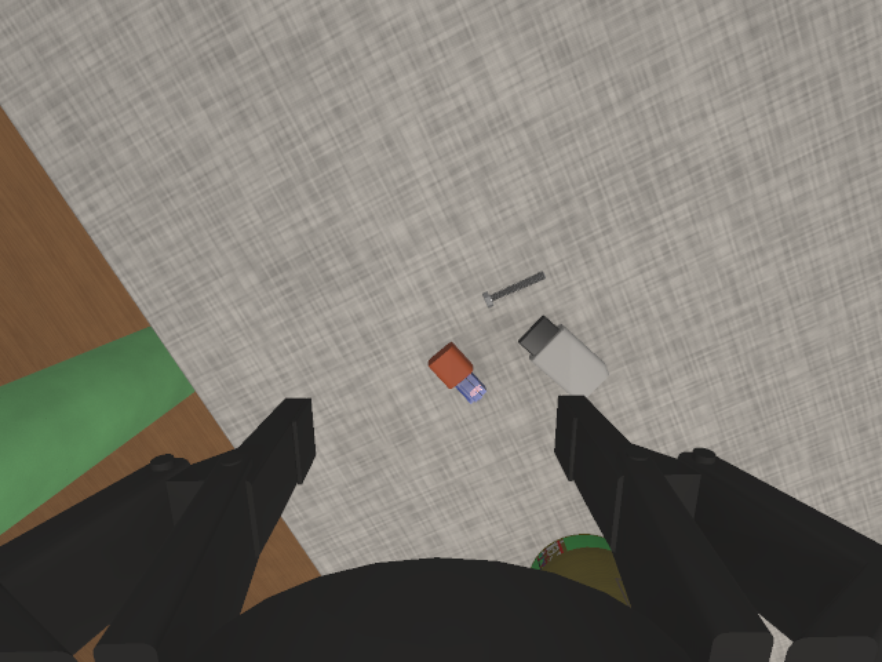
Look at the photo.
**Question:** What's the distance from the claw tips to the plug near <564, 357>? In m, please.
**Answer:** 0.12

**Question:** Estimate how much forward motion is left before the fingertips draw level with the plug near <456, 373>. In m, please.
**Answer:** 0.10

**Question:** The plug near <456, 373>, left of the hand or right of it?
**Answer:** right

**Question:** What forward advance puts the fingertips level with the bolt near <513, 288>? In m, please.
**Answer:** 0.11

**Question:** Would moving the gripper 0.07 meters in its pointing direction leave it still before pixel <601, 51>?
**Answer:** yes

